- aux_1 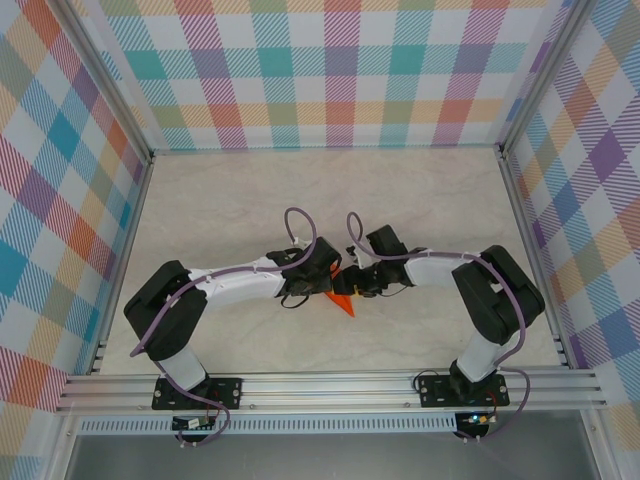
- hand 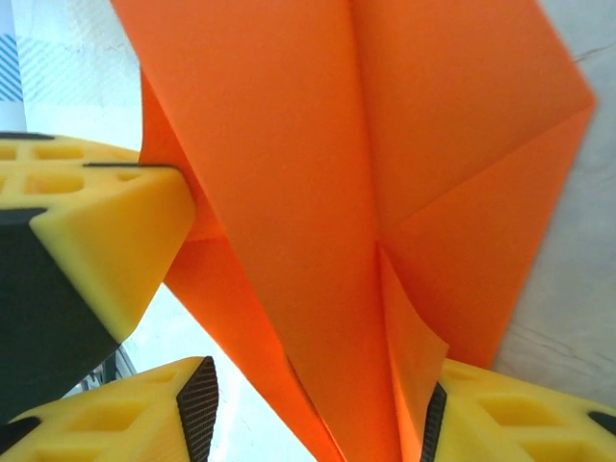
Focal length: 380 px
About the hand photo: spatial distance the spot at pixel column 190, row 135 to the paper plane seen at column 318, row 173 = 0.030 meters.
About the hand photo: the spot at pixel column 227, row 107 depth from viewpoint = 0.077 meters.
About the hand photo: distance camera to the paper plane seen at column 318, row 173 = 0.089 meters.
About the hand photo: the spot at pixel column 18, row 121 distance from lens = 0.527 meters.
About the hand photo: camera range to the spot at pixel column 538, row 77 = 0.070 meters.
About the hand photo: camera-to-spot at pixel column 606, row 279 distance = 0.068 meters.
